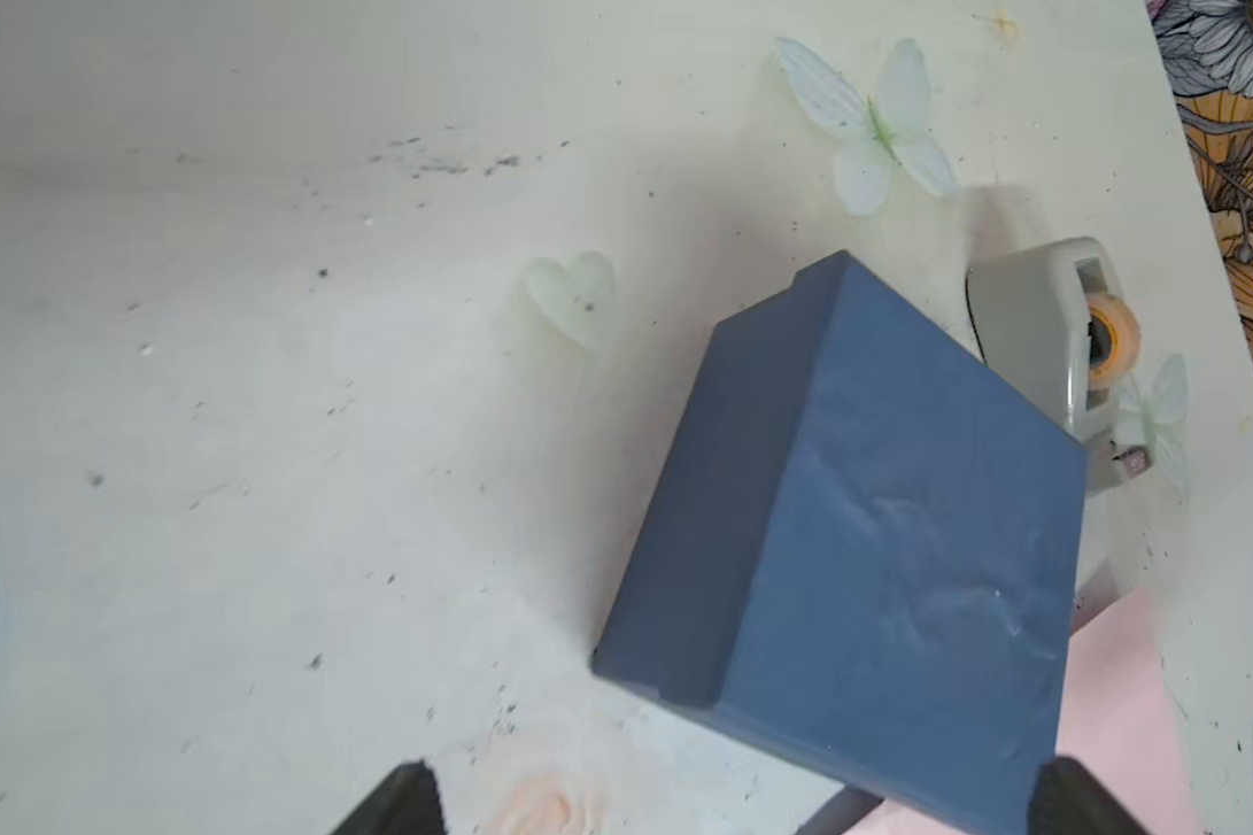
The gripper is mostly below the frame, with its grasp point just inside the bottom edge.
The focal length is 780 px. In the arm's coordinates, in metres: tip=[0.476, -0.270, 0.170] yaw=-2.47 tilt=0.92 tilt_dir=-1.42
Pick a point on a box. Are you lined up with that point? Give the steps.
Box: at (858, 542)
Going straight down, the gripper lands at: (429, 710)
Error right in the picture ≈ 0.094 m
Error up in the picture ≈ 0.041 m
Picture right, in the arm's axes = (cos(yaw), sin(yaw)) = (cos(-2.47), sin(-2.47)) = (-0.783, -0.622)
Picture up, in the arm's axes = (-sin(yaw), cos(yaw)) = (0.622, -0.783)
Move = error right × picture right + error up × picture up = 0.094 × (-0.783, -0.622) + 0.041 × (0.622, -0.783) = (-0.048, -0.091) m
Goal = tip + move = (0.476, -0.270) + (-0.048, -0.091) = (0.428, -0.361) m
Distance to move = √((-0.048)² + (-0.091)²) = 0.103 m
Lined up (within 0.02 m)? 0.103 ≥ 0.02, so no
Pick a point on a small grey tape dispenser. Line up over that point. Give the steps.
Small grey tape dispenser: at (1049, 337)
Going straight down, the gripper lands at: (429, 710)
Error right in the picture ≈ 0.252 m
Error up in the picture ≈ 0.141 m
Picture right, in the arm's axes = (cos(yaw), sin(yaw)) = (cos(-2.47), sin(-2.47)) = (-0.783, -0.622)
Picture up, in the arm's axes = (-sin(yaw), cos(yaw)) = (0.622, -0.783)
Move = error right × picture right + error up × picture up = 0.252 × (-0.783, -0.622) + 0.141 × (0.622, -0.783) = (-0.110, -0.267) m
Goal = tip + move = (0.476, -0.270) + (-0.110, -0.267) = (0.366, -0.537) m
Distance to move = √((-0.110)² + (-0.267)²) = 0.289 m
Lined up before the move (within 0.02 m)? 0.289 ≥ 0.02, so no
